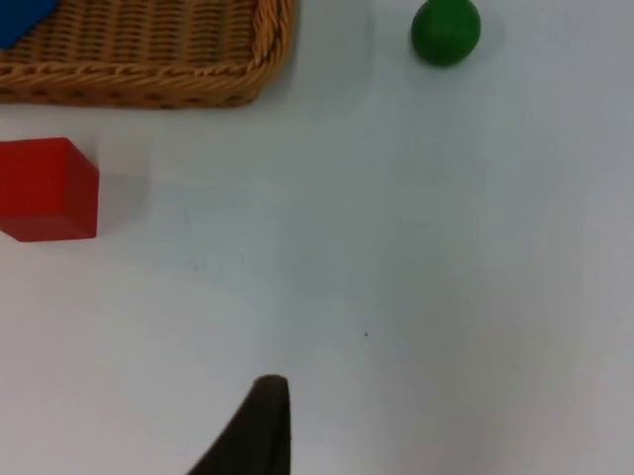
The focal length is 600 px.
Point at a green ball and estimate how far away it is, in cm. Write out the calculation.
Position in the image: (446, 30)
Opposite edges: (410, 34), (479, 34)
Size in the image = 479 − 410 = 69 px
Physical size ≈ 4.3 cm
Distance = focal length × physical size ÷ size in the image = 600 × 4.3 ÷ 69 = 37.4 cm
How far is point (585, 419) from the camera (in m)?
0.339
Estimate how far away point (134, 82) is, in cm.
34.5
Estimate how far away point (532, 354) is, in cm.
35.1
